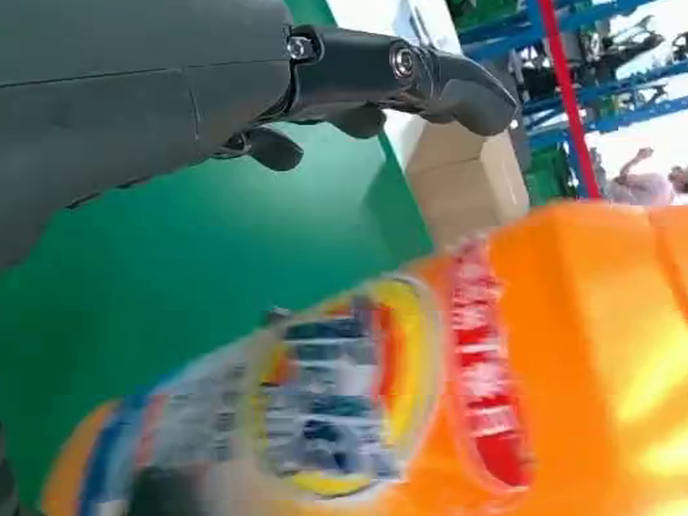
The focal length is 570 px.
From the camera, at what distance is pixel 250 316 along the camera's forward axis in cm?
47.6

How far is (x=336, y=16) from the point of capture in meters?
0.703

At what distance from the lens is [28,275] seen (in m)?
0.325

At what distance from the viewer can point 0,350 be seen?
0.989ft

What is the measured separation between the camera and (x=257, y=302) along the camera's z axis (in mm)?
486

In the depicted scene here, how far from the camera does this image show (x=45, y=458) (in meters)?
0.309
